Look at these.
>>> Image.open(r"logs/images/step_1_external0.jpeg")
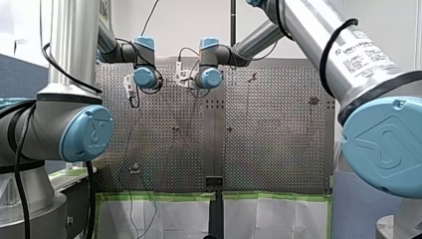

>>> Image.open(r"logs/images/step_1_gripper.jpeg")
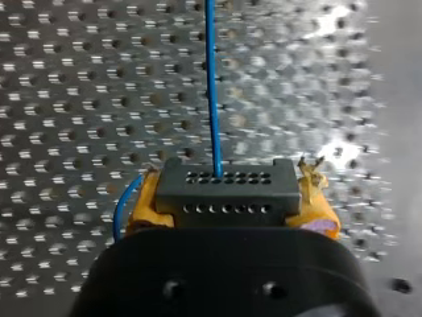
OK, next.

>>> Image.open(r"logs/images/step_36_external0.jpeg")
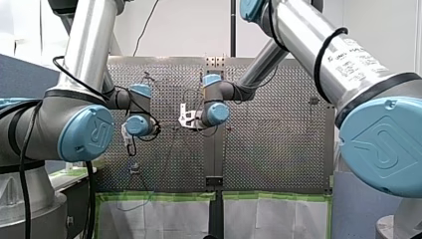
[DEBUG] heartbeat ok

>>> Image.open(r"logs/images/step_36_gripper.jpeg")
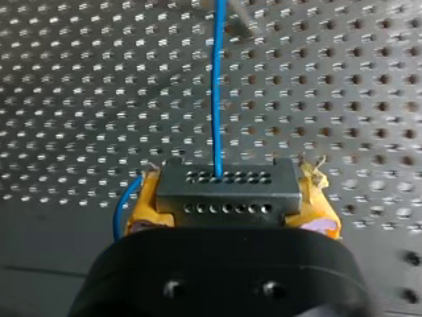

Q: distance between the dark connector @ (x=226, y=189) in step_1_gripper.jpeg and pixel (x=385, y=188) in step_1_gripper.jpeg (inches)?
Best guess: 8.8 inches.
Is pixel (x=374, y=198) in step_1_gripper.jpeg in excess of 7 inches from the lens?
yes
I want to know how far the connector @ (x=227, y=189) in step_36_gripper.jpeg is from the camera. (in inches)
I'd estimate 4.7 inches.
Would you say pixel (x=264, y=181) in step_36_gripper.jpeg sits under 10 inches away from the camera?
yes
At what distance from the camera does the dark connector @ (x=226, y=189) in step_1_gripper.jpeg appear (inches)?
About 4.8 inches.
